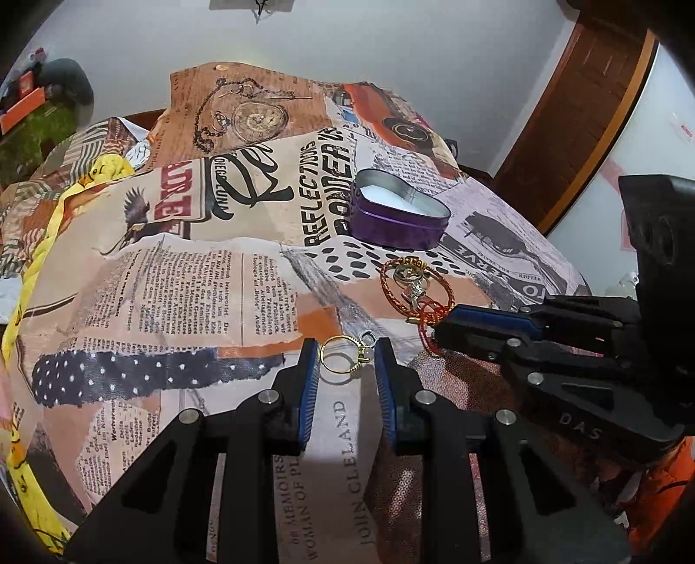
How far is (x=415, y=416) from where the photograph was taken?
0.074m

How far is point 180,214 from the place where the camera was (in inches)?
8.40

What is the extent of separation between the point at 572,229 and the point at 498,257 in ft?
3.693

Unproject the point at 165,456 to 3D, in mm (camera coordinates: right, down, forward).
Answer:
(-50, 48, 48)

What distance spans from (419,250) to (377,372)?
0.502 ft

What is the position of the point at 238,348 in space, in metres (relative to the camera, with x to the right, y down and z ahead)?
(-0.064, 0.040, 0.143)

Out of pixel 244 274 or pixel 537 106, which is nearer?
pixel 244 274

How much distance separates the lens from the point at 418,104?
1.426 m

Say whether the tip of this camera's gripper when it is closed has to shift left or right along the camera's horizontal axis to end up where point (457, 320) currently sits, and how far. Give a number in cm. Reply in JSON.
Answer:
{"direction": "right", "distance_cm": 6.1}

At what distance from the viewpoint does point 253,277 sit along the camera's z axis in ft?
0.576

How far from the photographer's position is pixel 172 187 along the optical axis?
22.5cm

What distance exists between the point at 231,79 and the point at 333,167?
0.438 meters

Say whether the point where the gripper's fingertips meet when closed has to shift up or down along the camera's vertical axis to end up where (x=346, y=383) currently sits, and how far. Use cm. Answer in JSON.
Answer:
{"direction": "down", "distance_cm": 1.9}

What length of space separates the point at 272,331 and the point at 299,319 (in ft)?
0.061

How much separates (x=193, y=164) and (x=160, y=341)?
0.709ft

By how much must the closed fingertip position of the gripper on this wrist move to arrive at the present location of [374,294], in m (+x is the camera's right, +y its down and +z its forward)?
(0.017, -0.025, 0.042)

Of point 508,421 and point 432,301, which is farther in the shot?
point 432,301

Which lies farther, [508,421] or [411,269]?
[411,269]

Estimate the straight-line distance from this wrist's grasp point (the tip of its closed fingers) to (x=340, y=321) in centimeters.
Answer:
2.8

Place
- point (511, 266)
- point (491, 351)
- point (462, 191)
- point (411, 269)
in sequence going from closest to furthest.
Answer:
point (491, 351) → point (411, 269) → point (511, 266) → point (462, 191)

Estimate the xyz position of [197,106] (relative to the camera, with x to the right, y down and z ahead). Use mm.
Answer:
(-338, -390, 434)

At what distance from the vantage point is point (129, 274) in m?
0.144

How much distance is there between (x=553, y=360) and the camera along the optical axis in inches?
3.38

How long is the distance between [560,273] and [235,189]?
0.432 metres

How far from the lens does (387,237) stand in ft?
0.714

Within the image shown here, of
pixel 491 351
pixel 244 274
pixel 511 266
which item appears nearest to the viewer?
pixel 491 351

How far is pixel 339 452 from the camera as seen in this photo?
0.354ft
